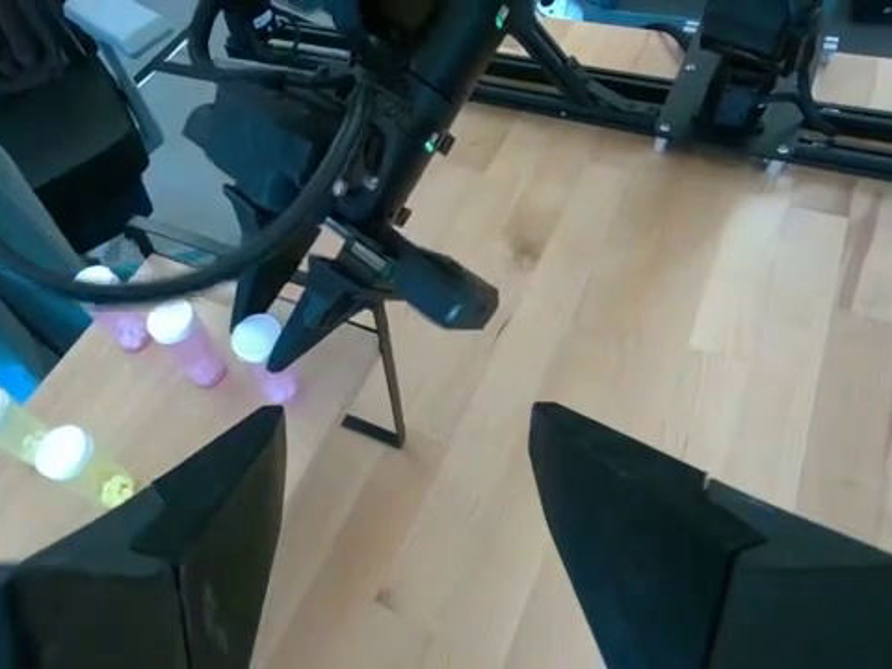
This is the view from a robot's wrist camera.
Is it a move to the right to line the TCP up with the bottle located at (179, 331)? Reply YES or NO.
NO
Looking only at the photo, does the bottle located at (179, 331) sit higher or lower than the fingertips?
The bottle located at (179, 331) is higher in the photo.
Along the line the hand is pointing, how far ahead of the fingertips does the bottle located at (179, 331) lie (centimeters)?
The forward distance from the fingertips along the gripper's axis to the bottle located at (179, 331) is 21.4 cm.
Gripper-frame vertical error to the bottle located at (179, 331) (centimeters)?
The TCP, moving up or down in the tool frame to center on the bottle located at (179, 331), needs to go 6.2 cm down.
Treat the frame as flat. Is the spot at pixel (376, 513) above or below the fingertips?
The spot at pixel (376, 513) appears below the fingertips in the frame.
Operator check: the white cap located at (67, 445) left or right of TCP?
Aligning the TCP with the white cap located at (67, 445) requires a shift to the left.
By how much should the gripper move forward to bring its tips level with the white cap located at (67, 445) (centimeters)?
Measured along the approach axis, the fingertips are short of the white cap located at (67, 445) by 16.4 cm.
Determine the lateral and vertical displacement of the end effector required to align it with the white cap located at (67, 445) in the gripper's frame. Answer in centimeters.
The sideways and vertical offset from the gripper's axis to the white cap located at (67, 445) is 15.7 cm to the left and 10.4 cm down.
